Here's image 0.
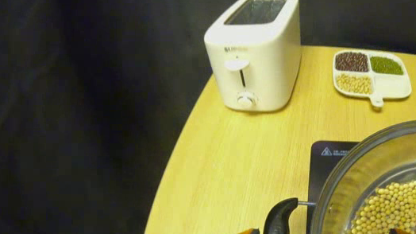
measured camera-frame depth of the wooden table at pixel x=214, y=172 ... 14.6 inches
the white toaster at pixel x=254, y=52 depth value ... 13.3 inches
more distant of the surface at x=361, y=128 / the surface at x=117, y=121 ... the surface at x=117, y=121
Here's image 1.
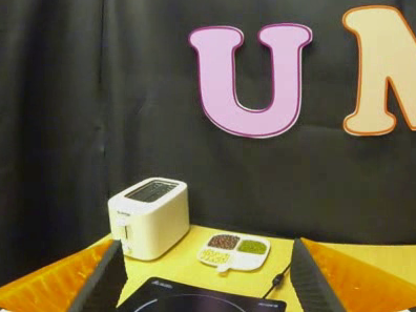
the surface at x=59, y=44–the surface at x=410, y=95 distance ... 35.2 inches
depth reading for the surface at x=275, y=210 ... 31.9 inches
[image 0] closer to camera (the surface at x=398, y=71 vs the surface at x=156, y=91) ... the surface at x=398, y=71
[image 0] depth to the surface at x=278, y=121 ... 15.9 inches
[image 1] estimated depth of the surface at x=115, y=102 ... 36.1 inches
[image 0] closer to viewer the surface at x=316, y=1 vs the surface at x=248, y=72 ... the surface at x=248, y=72
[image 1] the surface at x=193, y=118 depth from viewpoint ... 32.7 inches
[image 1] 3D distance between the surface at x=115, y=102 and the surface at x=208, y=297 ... 25.1 inches
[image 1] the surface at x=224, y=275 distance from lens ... 27.3 inches
